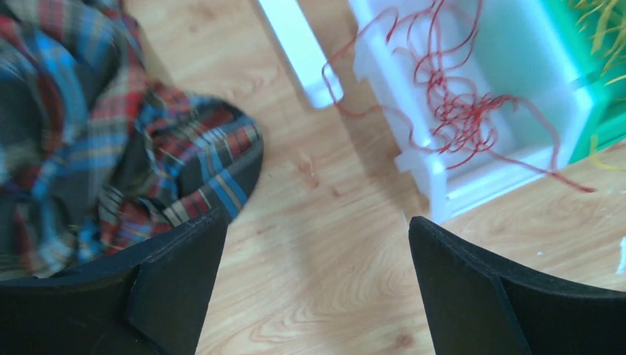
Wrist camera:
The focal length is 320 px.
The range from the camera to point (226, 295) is 11.1 in.
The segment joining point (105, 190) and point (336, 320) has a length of 8.3 in.
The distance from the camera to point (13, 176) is 8.8 in.
